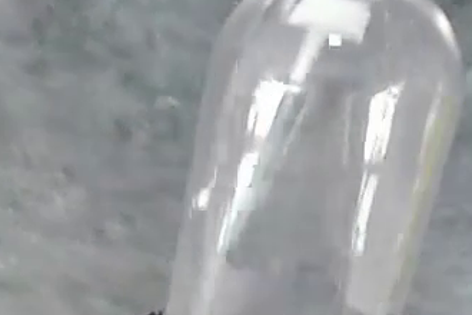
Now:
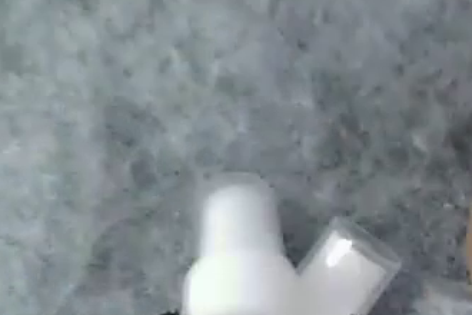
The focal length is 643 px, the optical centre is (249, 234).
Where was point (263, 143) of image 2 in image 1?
out of view
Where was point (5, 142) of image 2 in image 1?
out of view
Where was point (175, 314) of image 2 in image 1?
on the gripper
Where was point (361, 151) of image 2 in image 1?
out of view
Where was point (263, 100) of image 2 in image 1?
out of view
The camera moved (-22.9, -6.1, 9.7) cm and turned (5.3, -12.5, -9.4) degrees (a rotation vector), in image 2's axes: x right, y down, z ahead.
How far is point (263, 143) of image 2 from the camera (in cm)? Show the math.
In image 1: out of view, so can't triangulate
Depth ≈ 15.3 cm
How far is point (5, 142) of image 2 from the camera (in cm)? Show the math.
In image 1: out of view, so can't triangulate
Depth ≈ 16.8 cm
